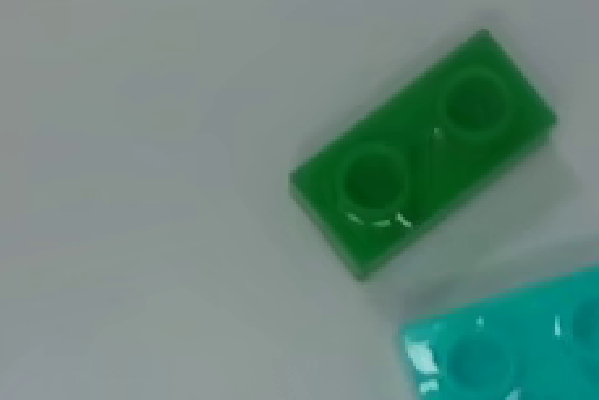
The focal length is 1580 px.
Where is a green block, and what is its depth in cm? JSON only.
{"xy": [432, 145], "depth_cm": 20.1}
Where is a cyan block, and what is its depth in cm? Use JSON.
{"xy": [553, 393], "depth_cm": 19.6}
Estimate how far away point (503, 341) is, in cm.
19.6
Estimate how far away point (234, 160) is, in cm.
21.1
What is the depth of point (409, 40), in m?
0.21
